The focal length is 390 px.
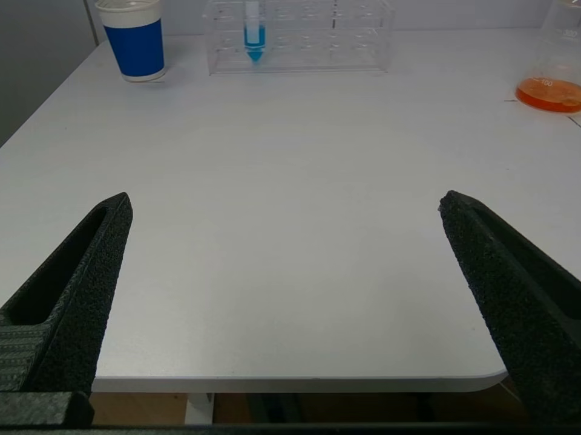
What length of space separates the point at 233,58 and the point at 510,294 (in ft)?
1.801

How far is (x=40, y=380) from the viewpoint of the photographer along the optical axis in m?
0.064

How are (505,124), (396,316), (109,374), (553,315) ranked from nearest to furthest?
(553,315) → (109,374) → (396,316) → (505,124)

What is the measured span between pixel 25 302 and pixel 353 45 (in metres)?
0.599

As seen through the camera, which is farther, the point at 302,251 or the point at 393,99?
the point at 393,99

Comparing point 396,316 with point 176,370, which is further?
point 396,316

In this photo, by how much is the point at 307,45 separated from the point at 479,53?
254 millimetres

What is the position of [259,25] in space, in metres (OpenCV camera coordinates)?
(-0.041, -0.253, 0.507)

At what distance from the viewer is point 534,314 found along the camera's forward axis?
0.084m

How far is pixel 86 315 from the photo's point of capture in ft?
0.271

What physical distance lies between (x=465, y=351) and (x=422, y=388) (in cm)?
3.4

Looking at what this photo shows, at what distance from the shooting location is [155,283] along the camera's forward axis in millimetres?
265

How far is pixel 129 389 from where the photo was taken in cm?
22.1

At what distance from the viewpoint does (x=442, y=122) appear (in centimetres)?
43.7

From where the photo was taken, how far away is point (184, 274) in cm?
27.1

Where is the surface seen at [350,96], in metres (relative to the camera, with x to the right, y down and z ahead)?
(0.071, -0.147, 0.482)

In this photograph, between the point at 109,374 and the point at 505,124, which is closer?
the point at 109,374

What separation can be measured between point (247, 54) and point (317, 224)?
1.179 feet

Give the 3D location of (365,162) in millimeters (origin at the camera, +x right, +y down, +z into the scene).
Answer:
(70, -53, 378)

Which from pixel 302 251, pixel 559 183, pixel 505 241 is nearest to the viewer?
pixel 505 241

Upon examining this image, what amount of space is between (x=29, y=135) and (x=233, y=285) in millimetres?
323

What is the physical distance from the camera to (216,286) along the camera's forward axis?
264 millimetres

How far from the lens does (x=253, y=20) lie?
502 millimetres
